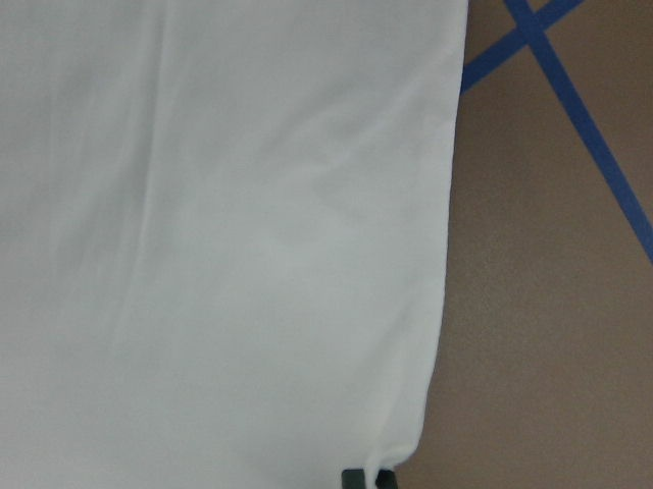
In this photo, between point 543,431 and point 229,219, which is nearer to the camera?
point 229,219

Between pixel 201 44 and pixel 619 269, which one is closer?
pixel 201 44

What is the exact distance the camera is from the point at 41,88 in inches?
7.72

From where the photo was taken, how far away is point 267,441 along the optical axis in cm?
22.9

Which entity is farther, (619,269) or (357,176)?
(619,269)

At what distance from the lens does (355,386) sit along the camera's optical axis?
0.720ft

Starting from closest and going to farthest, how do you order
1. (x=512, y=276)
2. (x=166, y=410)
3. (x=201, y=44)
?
(x=201, y=44) → (x=166, y=410) → (x=512, y=276)

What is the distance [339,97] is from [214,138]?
0.059 metres

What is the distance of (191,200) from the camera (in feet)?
0.704

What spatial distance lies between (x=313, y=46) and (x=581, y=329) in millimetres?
205

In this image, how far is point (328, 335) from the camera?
22.0 cm

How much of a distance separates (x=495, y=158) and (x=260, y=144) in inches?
4.58

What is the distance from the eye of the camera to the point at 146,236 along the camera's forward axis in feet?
0.700

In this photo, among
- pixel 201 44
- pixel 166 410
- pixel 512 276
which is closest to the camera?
pixel 201 44

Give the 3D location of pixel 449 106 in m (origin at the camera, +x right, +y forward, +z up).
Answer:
(0.056, 0.219, 0.063)

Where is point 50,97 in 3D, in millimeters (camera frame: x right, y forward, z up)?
(-116, 197, 61)

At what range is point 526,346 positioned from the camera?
0.839 ft

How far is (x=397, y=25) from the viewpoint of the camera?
0.701ft

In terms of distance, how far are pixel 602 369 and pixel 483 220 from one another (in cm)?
11.5

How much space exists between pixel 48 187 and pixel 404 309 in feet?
0.541

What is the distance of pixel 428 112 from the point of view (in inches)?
8.61

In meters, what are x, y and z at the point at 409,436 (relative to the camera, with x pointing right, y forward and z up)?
(0.037, 0.212, -0.087)

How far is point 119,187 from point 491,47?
18.5cm
